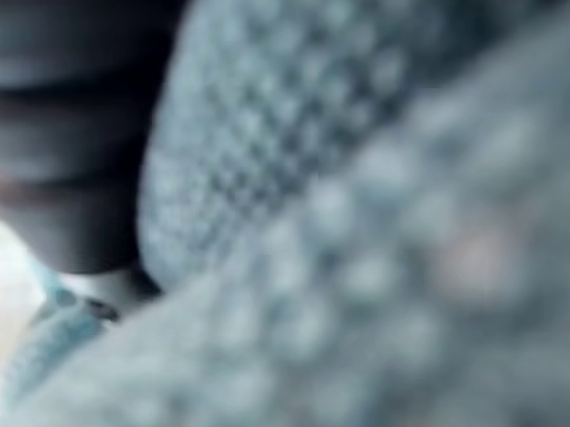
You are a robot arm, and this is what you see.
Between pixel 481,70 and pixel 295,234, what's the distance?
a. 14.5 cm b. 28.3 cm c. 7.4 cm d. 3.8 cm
d
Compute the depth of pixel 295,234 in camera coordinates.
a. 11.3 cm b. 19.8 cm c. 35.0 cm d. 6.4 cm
d
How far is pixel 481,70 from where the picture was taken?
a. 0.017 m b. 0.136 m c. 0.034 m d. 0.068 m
d
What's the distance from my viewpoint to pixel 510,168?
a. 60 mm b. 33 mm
a
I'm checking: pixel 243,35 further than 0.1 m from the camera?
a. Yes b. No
b
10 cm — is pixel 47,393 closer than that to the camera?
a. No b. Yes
b
